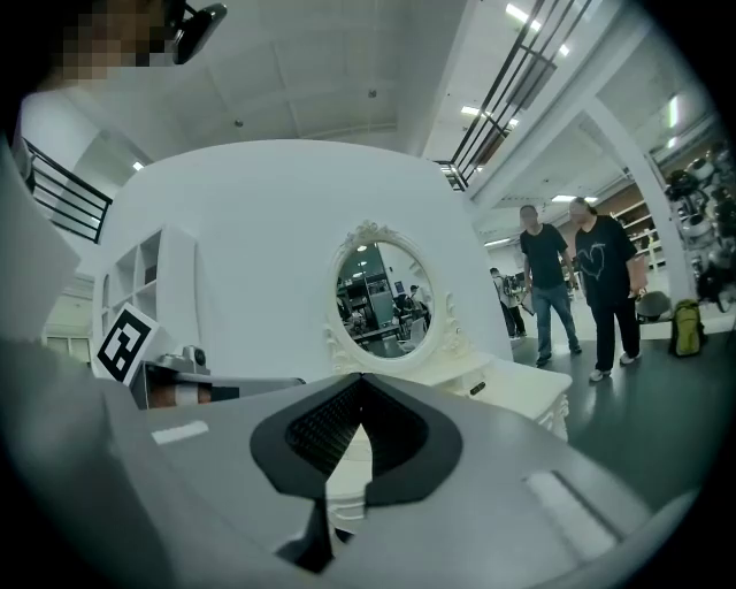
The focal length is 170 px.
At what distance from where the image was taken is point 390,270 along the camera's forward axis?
85.2cm

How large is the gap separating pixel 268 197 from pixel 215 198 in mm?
417

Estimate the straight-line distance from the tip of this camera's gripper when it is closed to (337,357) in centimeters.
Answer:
66.8

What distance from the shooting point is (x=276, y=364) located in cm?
73.9

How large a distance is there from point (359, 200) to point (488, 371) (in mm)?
1023

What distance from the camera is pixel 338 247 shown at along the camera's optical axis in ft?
2.573

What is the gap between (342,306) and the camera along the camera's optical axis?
0.803 meters

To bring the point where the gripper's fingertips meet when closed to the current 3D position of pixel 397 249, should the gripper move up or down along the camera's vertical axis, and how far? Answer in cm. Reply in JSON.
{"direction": "up", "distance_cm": 26.2}

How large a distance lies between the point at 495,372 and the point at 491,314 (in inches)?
12.87

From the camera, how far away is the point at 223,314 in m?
0.754

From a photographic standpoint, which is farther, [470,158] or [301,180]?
[470,158]

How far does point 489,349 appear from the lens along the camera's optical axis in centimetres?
77.3

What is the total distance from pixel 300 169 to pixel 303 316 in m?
0.868

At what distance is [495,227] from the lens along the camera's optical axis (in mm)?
3488

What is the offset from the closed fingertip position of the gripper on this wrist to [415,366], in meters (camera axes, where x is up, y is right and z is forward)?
(-0.283, 0.228, 0.609)

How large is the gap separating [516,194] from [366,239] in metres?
3.591

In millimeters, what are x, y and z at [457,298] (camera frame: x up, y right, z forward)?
(-40, 444, 786)

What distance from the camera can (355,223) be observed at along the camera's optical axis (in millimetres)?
846

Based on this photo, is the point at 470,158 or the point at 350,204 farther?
the point at 470,158

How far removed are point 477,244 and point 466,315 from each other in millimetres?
438

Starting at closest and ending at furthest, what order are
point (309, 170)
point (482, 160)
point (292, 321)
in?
point (292, 321), point (309, 170), point (482, 160)

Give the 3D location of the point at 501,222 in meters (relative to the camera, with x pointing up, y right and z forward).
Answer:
(1.581, 3.187, 3.307)

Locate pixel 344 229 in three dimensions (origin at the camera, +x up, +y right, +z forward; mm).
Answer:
(304, -105, 840)

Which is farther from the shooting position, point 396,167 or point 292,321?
point 396,167

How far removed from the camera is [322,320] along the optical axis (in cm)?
77.7

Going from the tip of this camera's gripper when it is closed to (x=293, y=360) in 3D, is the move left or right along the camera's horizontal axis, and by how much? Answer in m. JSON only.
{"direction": "left", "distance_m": 0.326}

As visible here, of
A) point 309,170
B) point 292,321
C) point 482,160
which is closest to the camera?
point 292,321
